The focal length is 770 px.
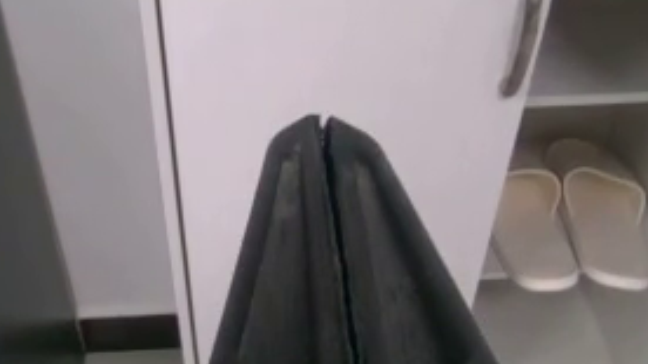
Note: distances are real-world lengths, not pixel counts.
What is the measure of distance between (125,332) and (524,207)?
53.2cm

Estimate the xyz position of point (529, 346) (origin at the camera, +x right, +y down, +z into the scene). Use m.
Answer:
(0.224, 0.183, 0.882)

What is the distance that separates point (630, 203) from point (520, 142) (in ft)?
0.419

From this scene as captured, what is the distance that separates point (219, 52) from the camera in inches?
17.43

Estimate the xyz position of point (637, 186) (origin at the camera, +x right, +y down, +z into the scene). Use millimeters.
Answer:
(291, 5, 753)

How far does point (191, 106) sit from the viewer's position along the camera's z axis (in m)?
0.465

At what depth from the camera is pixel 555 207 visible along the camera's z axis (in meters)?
0.756

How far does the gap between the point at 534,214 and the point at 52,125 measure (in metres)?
0.484

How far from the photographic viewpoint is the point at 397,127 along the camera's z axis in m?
0.502

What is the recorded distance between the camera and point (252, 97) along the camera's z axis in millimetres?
468

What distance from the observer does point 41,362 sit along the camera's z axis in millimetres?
775

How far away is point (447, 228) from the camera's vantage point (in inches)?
22.51

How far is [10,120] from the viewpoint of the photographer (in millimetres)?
700

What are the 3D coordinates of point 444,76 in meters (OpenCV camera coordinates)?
(0.072, -0.064, 0.480)

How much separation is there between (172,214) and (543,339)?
529mm

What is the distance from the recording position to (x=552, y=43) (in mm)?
639
